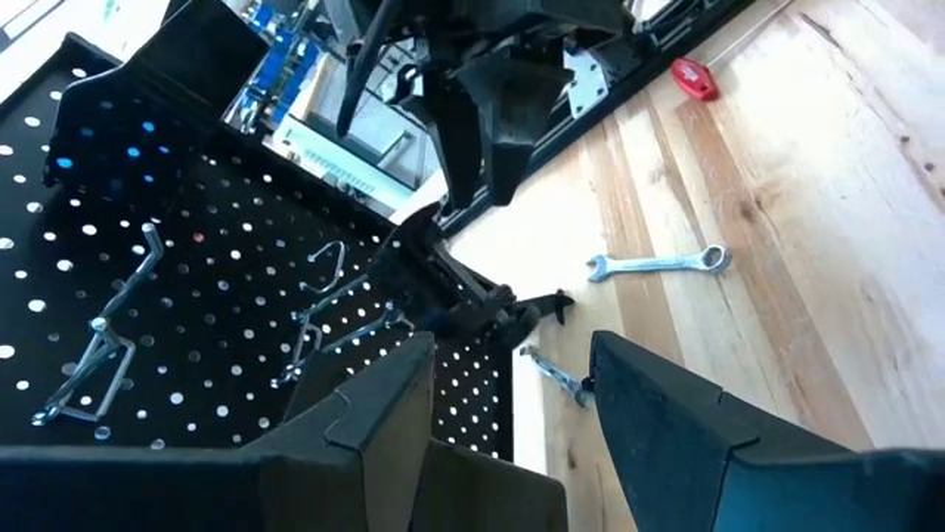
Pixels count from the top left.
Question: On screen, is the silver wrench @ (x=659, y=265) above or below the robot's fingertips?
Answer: Above.

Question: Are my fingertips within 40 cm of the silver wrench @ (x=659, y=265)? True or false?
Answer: True.

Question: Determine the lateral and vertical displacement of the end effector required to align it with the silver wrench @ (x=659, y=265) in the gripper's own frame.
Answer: Right: 14.4 cm and down: 7.9 cm.

